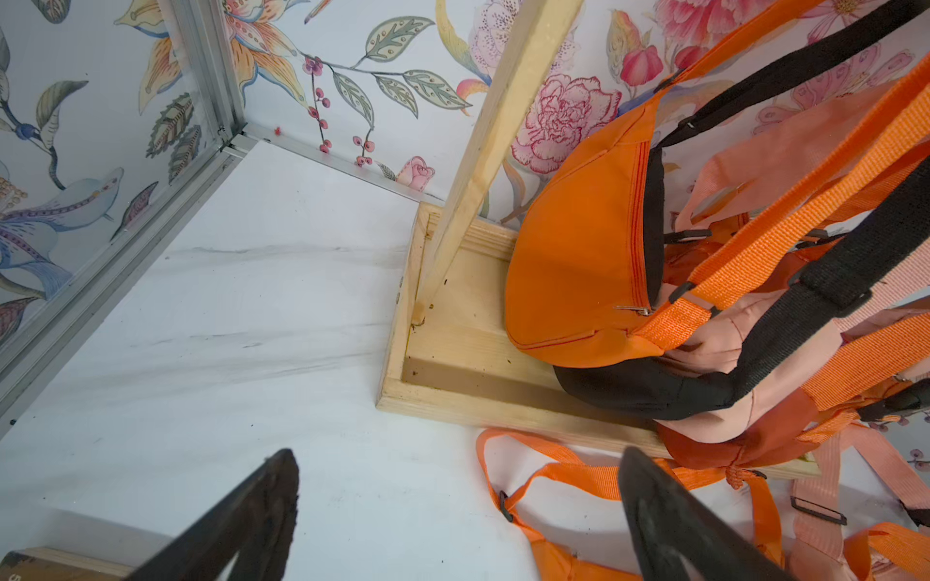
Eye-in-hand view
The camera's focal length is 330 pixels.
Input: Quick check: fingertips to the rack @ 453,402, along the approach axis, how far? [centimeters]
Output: 16.4
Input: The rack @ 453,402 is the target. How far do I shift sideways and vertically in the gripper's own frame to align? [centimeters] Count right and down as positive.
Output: -0.7, 14.3
